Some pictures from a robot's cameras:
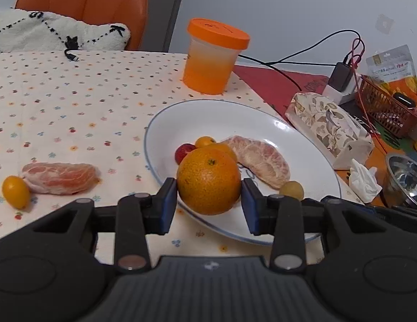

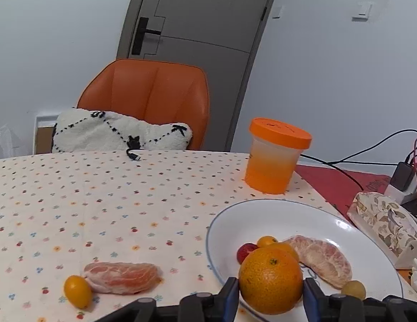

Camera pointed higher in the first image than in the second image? no
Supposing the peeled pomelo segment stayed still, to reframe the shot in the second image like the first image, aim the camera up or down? down
